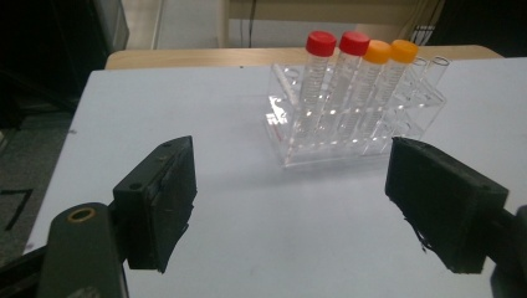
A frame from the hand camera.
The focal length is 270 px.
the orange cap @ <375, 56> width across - 0.7 inches.
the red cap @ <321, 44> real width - 0.8 inches.
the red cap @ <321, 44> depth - 7.4 inches.
